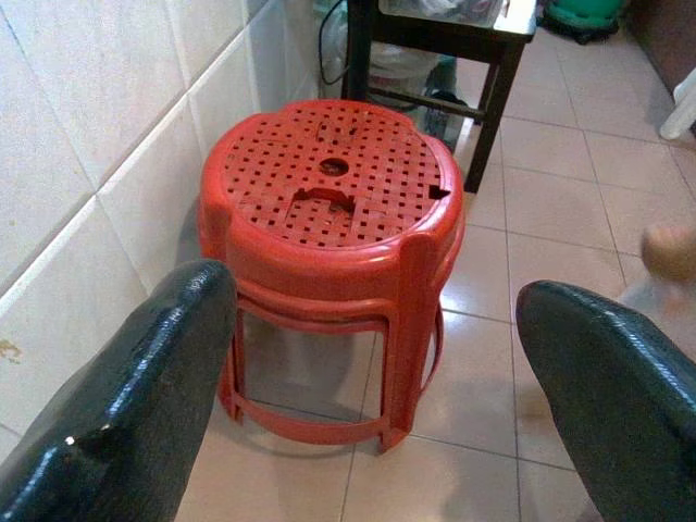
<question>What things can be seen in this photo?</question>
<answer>Red stools, dark-legged furniture, clear container, plastic bags, green object, tiled wall and floor, black gripper fingers</answer>
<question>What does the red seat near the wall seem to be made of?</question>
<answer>It seems to be made of plastic.</answer>
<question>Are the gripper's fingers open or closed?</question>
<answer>The gripper's fingers are open, with a wide gap between them.</answer>
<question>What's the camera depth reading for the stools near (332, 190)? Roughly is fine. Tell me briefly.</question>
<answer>I'd say 474 mm.</answer>
